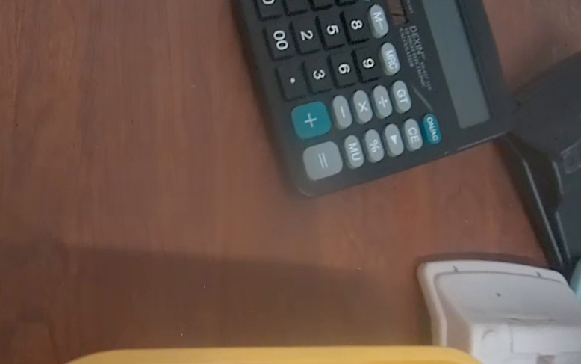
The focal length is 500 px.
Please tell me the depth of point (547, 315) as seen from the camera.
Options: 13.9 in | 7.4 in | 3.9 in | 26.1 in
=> 13.9 in
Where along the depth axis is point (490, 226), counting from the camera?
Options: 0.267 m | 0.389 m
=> 0.389 m
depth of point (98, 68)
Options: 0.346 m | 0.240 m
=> 0.240 m
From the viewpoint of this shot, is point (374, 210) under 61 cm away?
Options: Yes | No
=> Yes
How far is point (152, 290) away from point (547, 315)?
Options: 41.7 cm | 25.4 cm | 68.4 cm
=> 25.4 cm
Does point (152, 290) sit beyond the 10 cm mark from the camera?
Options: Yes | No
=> Yes
